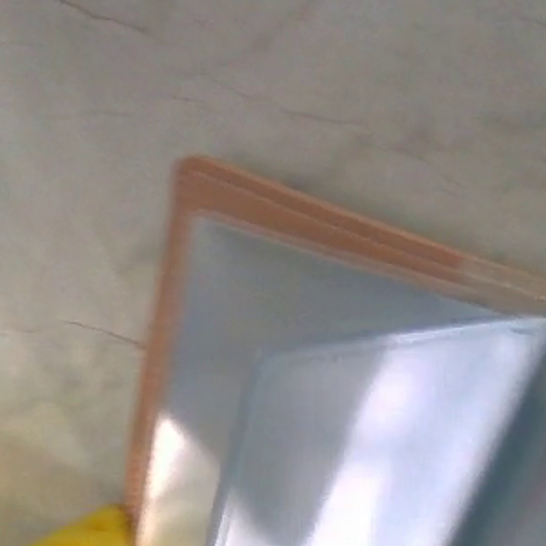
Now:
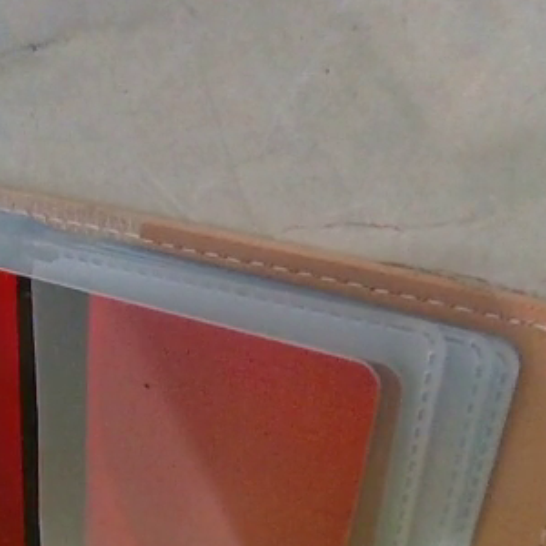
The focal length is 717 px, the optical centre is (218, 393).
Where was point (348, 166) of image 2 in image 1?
out of view
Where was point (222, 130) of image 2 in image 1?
out of view
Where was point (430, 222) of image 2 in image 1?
out of view
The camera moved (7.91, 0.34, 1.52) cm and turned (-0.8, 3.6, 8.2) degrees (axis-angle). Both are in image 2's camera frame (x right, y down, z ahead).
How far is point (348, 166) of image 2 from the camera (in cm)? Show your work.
Match in image 1: out of view, so can't triangulate
Depth: about 7.8 cm
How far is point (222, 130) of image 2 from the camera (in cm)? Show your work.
Match in image 1: out of view, so can't triangulate
Depth: about 8.4 cm
